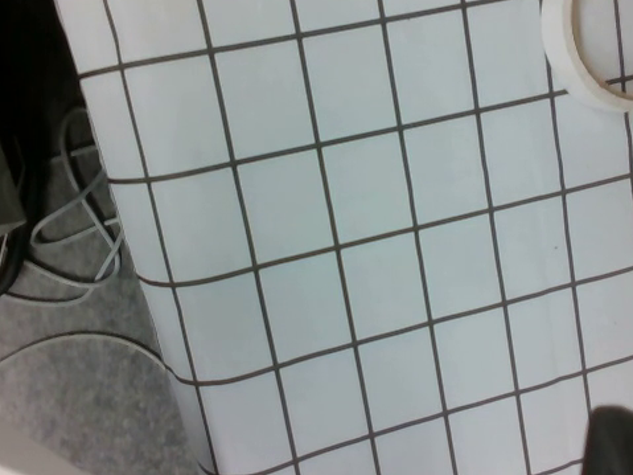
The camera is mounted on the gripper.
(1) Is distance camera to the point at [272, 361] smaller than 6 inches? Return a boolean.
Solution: False
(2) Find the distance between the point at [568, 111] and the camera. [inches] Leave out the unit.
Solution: 15.6
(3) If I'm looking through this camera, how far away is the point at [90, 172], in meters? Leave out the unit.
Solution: 1.211
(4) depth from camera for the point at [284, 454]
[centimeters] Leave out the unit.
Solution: 38.8
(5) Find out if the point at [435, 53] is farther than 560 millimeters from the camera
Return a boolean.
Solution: False
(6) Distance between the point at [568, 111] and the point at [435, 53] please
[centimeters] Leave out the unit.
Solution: 7.7
